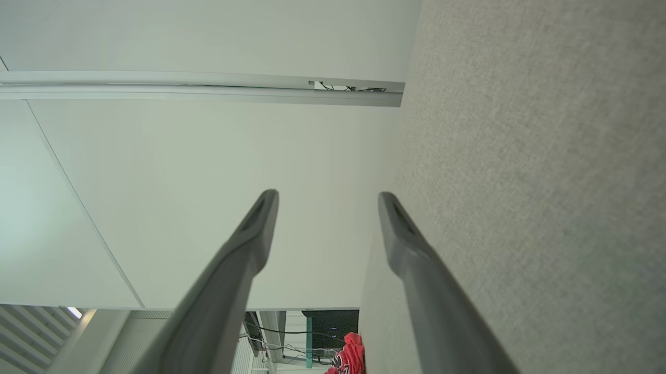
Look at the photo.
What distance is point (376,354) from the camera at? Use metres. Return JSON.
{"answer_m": 0.454}
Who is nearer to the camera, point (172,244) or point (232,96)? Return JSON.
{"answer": "point (232,96)"}
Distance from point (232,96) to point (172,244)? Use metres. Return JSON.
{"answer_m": 0.629}
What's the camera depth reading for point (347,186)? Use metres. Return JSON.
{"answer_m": 0.823}
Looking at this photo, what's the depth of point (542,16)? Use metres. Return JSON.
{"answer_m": 0.129}
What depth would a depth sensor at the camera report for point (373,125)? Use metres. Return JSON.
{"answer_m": 0.711}
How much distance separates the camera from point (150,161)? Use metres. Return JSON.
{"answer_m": 0.734}
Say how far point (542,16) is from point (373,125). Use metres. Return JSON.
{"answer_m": 0.586}
